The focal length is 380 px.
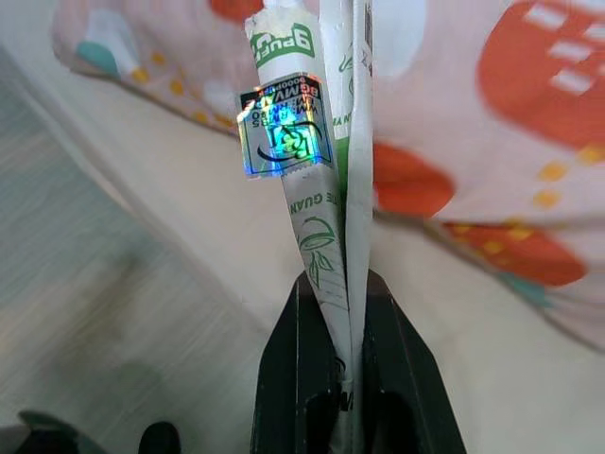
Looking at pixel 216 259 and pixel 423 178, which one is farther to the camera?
pixel 216 259

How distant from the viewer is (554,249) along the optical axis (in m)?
0.186

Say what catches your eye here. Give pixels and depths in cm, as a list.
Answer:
- flattened green-printed wrapper (317, 189): 7.3 cm

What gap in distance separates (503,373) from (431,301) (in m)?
0.062

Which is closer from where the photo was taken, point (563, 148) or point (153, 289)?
point (563, 148)

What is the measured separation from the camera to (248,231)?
0.954ft

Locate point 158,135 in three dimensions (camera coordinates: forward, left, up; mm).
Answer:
(322, 122, 71)

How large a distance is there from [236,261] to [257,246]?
1.9 centimetres

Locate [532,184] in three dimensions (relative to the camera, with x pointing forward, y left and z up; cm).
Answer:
(17.4, -10.5, 1.6)

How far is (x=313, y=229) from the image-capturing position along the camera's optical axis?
0.234 ft

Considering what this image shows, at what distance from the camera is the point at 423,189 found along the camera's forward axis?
19.5cm

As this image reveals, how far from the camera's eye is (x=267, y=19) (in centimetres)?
8.3

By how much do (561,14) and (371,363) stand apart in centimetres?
18.2

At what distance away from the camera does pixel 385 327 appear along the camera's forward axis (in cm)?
7.1

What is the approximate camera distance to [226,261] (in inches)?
11.34

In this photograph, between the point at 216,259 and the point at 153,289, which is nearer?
the point at 216,259

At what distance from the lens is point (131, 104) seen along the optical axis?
0.334 metres

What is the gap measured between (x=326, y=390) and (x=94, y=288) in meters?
0.942
